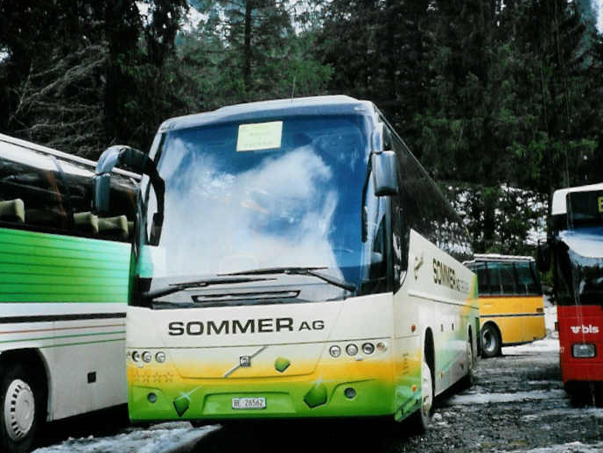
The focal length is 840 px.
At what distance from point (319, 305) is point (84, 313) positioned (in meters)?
3.37

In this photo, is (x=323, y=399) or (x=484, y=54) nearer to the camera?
(x=323, y=399)

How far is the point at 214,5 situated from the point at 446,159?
10142 mm

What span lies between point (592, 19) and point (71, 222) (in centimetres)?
556

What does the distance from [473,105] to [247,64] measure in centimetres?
857

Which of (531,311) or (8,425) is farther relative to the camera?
(531,311)

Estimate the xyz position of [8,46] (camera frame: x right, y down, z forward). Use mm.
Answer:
(-3941, -2424, 11338)

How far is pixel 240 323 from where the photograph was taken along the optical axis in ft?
22.4

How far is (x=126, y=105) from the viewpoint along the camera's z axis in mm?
18167

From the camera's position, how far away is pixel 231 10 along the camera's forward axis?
2258 cm

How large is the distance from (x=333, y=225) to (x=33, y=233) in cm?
312

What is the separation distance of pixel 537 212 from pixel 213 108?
13.2m

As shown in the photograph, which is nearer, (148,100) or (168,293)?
(168,293)

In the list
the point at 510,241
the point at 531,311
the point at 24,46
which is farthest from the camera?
the point at 510,241

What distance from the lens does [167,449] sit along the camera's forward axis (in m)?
8.04

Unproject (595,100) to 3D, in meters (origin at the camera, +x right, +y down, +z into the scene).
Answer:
(4.50, -1.93, 12.76)

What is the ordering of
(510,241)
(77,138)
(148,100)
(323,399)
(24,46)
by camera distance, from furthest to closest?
1. (510,241)
2. (148,100)
3. (77,138)
4. (24,46)
5. (323,399)

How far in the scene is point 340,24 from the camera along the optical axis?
749 inches

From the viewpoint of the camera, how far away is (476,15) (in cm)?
2060

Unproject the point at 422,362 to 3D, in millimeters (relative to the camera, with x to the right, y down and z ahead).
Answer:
(1188, 1334, 8196)

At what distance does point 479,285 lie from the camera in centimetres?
2268

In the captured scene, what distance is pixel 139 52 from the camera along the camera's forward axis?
17.6 m

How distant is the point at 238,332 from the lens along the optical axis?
6817 millimetres
